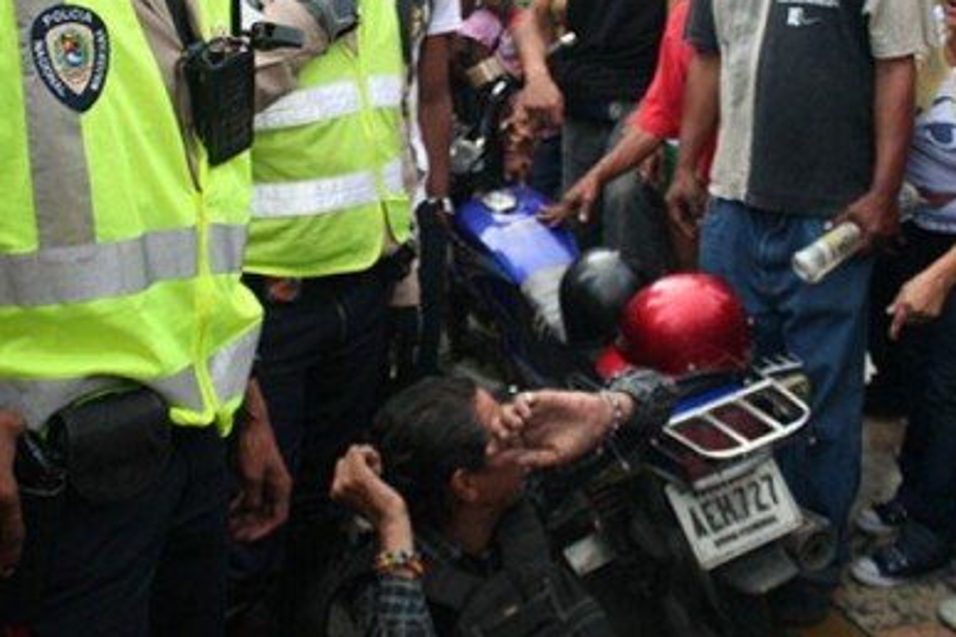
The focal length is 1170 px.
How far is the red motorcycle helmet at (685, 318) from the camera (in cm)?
297.7
